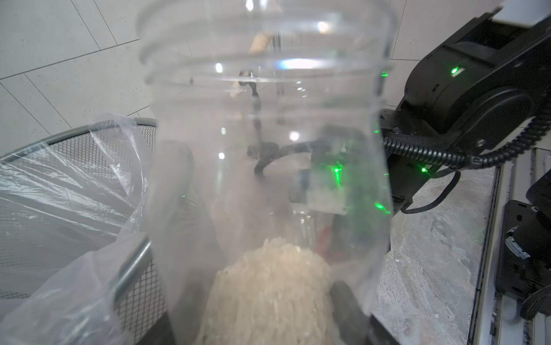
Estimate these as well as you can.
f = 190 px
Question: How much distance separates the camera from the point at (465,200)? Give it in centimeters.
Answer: 40.6 centimeters.

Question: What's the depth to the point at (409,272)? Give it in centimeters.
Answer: 32.5 centimeters.

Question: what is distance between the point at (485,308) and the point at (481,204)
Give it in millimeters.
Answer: 211 millimeters.

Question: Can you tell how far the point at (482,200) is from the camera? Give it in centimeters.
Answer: 40.2 centimeters.

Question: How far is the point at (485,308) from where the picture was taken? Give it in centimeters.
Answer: 28.2 centimeters.

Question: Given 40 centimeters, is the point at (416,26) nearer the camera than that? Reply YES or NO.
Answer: NO.

